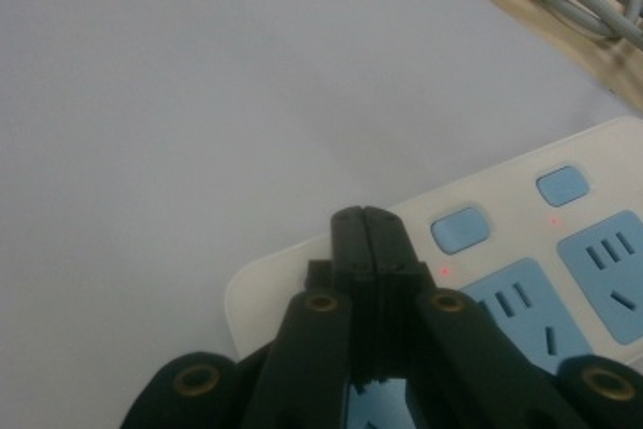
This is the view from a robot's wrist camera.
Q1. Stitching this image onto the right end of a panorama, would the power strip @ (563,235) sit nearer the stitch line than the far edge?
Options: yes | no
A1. no

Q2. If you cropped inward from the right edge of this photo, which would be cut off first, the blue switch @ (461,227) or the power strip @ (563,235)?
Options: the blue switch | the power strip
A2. the power strip

